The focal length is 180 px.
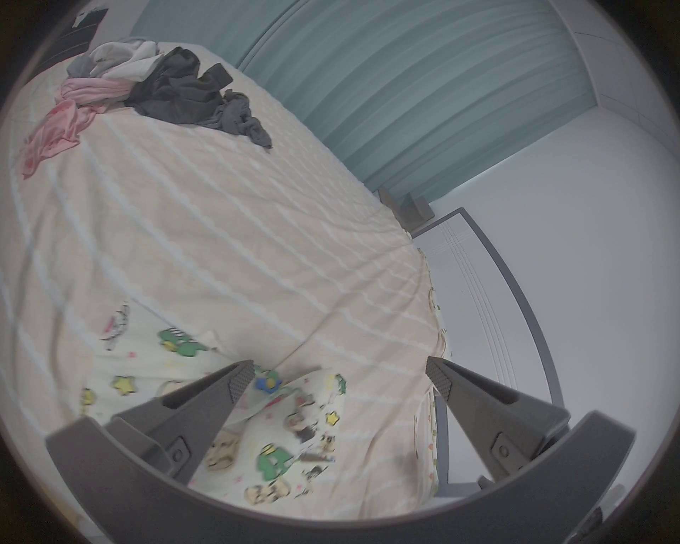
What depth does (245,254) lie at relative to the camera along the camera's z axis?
0.285m

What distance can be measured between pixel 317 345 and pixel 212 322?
0.174 metres

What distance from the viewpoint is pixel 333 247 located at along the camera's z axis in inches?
19.08

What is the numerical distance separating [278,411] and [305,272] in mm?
255

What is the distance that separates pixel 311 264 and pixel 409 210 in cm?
125.0

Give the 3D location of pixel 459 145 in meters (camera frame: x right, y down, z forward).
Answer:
(0.906, -0.948, 1.049)

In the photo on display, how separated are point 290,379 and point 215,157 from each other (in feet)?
1.494

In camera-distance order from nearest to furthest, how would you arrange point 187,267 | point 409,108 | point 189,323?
point 189,323 → point 187,267 → point 409,108

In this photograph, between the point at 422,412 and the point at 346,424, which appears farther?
the point at 422,412

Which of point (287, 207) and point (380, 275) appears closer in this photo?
point (287, 207)

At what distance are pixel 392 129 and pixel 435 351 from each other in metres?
1.317

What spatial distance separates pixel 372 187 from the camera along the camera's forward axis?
1.430 metres

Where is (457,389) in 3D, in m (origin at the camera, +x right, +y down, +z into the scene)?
(0.051, 0.051, 0.062)

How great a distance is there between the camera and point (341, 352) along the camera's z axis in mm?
339

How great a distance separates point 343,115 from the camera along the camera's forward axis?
38.67 inches

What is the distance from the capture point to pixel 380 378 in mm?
369

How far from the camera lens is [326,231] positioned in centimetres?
49.6

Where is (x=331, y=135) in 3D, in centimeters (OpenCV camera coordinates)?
(-5.4, -93.9, 108.6)

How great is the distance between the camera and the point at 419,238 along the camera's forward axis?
4.038 feet

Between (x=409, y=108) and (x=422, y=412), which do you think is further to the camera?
(x=409, y=108)

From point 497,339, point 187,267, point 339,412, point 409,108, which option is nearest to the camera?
point 187,267

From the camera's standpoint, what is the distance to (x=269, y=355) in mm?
242

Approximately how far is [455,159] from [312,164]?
1.204m
